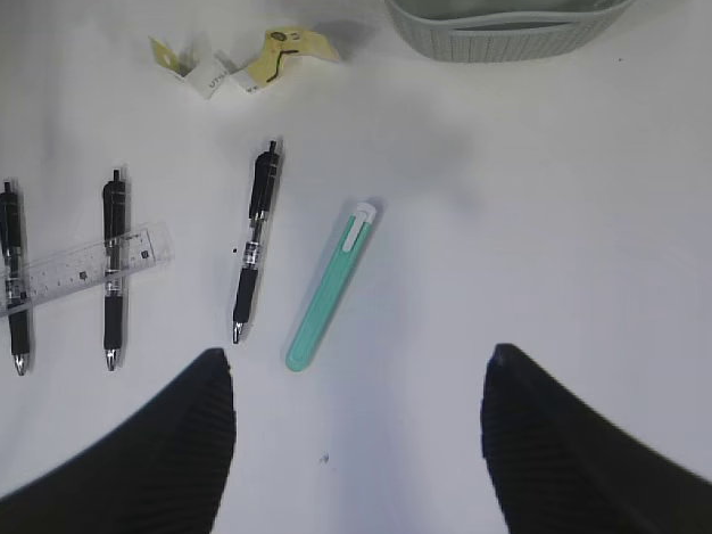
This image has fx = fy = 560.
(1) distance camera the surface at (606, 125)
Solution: 37.0 cm
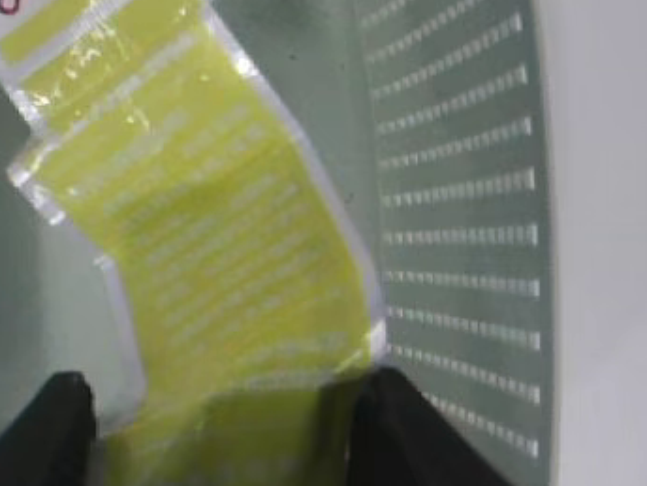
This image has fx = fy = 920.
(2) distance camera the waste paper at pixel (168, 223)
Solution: 12.1 cm
